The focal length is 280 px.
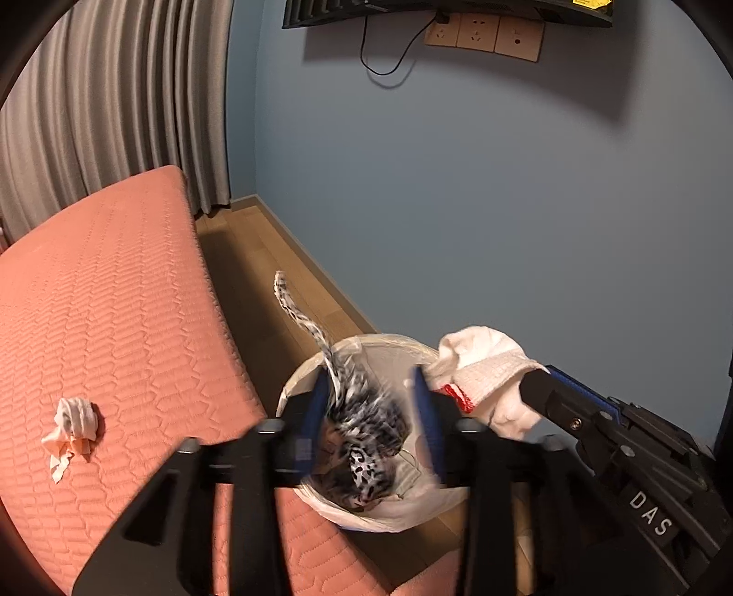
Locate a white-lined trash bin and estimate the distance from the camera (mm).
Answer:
[394,349], 373 mm

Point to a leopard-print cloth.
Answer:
(362, 427)

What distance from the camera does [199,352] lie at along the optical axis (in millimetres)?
318

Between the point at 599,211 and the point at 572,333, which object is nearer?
the point at 599,211

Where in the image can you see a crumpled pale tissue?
[73,422]

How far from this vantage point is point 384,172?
66.5 centimetres

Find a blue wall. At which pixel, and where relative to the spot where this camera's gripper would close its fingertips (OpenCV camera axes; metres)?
(458, 206), offset (0.181, -0.220, 0.404)

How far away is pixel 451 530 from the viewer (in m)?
0.539

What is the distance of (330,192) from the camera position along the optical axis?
89.9cm

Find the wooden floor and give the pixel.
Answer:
(297, 292)

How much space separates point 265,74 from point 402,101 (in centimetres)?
96.3

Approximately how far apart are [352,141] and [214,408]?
728 mm

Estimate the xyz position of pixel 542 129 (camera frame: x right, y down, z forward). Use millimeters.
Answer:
(274, -267, 325)

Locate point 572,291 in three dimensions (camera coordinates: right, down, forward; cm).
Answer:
(35.1, -1.0, 39.6)

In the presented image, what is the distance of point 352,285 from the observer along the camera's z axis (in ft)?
3.280

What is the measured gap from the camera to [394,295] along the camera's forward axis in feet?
2.696

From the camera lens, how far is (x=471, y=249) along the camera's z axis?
0.550 m

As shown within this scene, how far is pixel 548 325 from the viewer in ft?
1.505

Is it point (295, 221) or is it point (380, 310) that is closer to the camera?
point (380, 310)

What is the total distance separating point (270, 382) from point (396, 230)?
0.602m

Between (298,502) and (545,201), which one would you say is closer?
(298,502)

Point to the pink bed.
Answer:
(115, 298)

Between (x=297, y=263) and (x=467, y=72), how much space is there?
1046 mm
